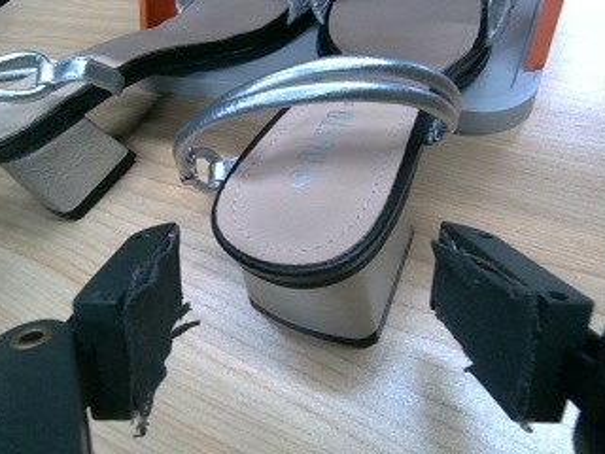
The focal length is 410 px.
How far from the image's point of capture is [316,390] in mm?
136

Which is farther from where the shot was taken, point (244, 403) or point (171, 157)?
point (171, 157)

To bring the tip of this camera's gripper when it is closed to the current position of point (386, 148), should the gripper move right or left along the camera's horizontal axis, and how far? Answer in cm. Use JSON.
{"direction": "right", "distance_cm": 2.3}

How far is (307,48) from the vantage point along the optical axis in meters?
0.236

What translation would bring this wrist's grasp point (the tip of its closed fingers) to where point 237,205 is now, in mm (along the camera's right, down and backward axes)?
(-19, -13, -4)

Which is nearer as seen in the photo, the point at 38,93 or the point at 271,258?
the point at 271,258

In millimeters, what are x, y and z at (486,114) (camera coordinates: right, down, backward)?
(77, -47, -178)

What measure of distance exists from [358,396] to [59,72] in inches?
6.88

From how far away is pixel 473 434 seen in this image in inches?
4.78

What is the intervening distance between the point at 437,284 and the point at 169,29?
21.0cm

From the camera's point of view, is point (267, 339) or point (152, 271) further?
point (267, 339)

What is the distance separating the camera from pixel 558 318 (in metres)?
0.069

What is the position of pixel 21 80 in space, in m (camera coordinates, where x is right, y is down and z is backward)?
(-0.124, -0.065, -0.171)

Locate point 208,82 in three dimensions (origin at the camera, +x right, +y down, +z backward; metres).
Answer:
(-0.054, -0.083, -0.233)

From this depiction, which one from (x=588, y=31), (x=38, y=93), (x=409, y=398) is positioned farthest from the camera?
(x=588, y=31)

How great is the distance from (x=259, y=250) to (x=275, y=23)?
0.176 meters

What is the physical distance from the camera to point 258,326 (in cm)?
15.2

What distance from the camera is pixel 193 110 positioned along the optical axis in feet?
0.781

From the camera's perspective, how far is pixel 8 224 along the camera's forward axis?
21.3 centimetres

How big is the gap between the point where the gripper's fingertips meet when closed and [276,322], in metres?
0.049

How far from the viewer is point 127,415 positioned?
69 mm

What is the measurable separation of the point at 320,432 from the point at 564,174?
0.132 m

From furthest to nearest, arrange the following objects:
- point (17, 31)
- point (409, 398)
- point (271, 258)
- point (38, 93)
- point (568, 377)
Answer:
point (17, 31) > point (38, 93) > point (409, 398) > point (271, 258) > point (568, 377)

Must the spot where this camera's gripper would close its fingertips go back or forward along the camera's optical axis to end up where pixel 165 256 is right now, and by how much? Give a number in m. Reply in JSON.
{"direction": "back", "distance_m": 0.029}

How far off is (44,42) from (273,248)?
1.195 ft

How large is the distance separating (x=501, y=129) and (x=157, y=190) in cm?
16.3

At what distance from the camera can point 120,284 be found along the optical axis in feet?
0.228
